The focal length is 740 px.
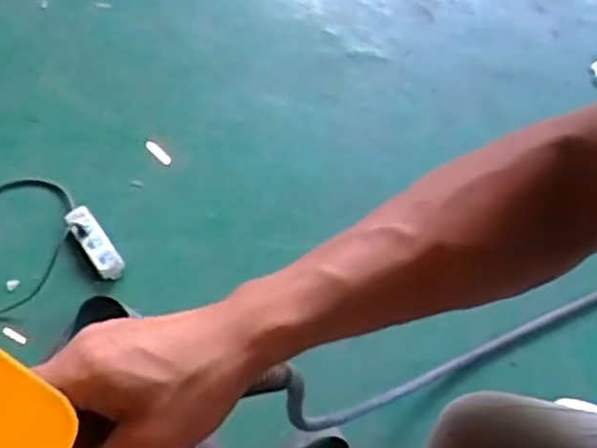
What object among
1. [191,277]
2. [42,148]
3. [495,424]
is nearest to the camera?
[495,424]

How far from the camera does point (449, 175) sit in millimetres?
426

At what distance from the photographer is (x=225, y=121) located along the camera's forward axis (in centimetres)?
173.1

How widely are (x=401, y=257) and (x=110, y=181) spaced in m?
1.382

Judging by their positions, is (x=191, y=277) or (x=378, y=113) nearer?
(x=191, y=277)

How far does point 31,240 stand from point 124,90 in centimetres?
42.4

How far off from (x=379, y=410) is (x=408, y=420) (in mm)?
65

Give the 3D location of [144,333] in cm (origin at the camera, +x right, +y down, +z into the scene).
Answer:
(-7.7, 5.5, 37.7)

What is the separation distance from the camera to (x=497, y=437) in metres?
0.465

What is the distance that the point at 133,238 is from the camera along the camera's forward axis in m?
1.573

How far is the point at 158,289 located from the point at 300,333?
121.2 centimetres

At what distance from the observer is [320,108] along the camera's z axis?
5.785ft

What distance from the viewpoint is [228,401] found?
0.380 metres

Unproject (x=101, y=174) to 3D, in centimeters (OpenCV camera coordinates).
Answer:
(-44.9, -11.3, 171.2)

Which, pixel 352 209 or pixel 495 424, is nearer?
pixel 495 424

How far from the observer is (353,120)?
1.750 m

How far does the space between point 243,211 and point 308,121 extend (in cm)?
28.2

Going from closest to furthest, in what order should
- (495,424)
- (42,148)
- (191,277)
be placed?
(495,424)
(191,277)
(42,148)

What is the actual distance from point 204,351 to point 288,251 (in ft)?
4.205

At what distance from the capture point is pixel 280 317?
384mm

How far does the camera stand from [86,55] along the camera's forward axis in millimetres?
1820

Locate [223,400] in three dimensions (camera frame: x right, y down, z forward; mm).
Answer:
(-38, 89, 377)

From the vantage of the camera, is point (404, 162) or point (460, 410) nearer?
point (460, 410)
